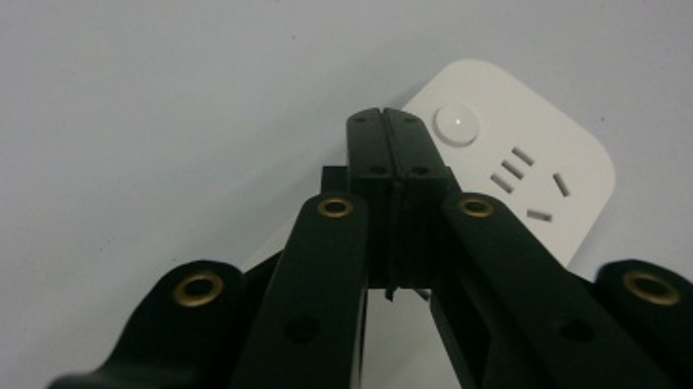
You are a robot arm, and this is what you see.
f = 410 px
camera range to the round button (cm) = 13.0
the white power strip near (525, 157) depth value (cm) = 12.9
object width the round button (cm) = 1.4
